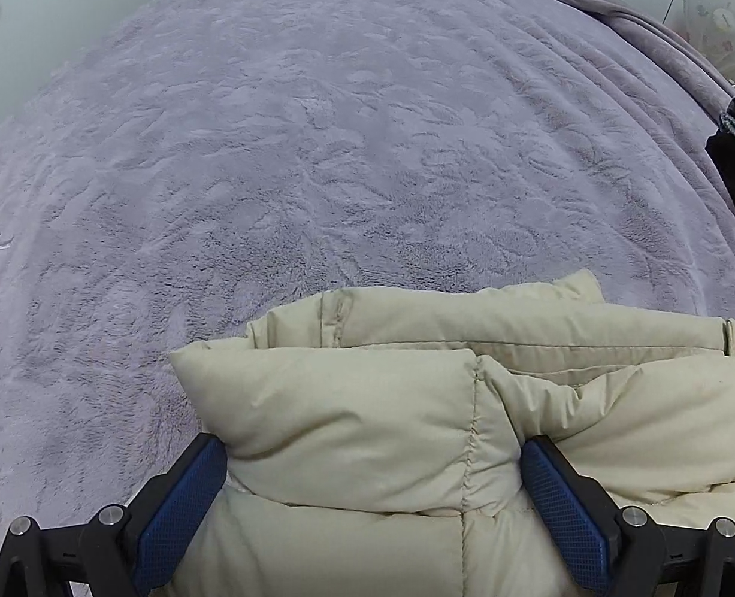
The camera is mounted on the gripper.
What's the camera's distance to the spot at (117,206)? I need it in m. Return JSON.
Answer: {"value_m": 0.166}
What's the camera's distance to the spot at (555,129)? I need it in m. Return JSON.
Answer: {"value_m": 0.228}
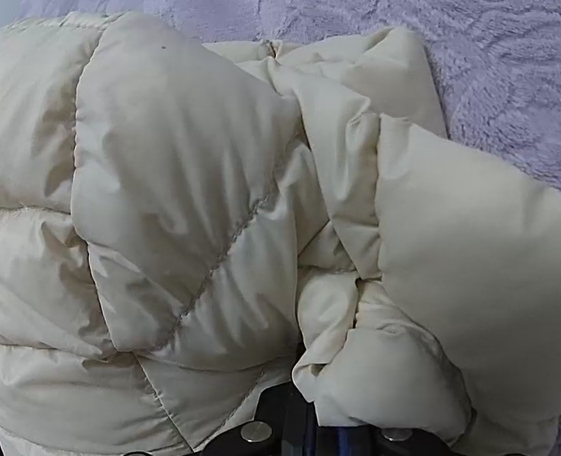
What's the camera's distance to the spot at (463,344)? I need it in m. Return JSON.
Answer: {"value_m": 0.081}
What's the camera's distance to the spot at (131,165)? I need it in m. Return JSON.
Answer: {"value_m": 0.094}
